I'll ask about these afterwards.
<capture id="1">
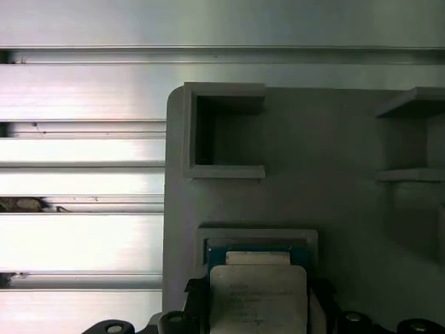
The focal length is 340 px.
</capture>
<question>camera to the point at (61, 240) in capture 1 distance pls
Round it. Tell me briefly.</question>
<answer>Estimated at 18cm.</answer>
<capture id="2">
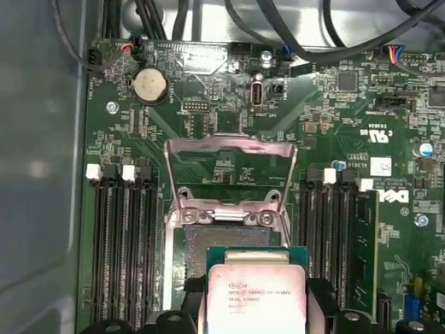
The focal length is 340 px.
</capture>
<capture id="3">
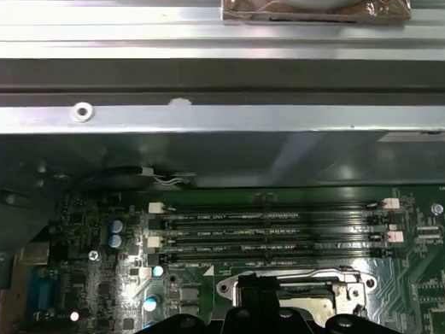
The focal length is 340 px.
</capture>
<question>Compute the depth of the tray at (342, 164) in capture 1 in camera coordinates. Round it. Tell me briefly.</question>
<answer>Looks like 17cm.</answer>
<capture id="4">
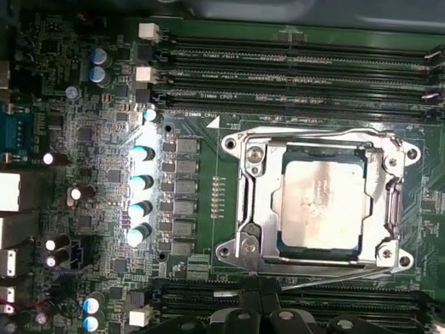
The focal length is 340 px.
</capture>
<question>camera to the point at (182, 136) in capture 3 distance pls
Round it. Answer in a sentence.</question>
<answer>It's about 9cm away.</answer>
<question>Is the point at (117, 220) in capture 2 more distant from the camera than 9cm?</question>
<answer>yes</answer>
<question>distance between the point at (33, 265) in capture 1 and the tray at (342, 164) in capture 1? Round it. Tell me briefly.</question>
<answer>Around 17cm, point to point.</answer>
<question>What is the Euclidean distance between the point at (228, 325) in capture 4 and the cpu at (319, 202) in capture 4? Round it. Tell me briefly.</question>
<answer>Roughly 8cm.</answer>
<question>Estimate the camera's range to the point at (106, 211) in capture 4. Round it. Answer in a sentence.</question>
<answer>I'd estimate 18cm.</answer>
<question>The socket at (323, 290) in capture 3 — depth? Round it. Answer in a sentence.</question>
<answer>It's about 21cm away.</answer>
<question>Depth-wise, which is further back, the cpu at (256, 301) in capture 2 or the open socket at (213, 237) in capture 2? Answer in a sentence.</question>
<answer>The open socket sits farther back.</answer>
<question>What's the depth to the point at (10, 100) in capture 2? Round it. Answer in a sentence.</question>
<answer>The depth is 15cm.</answer>
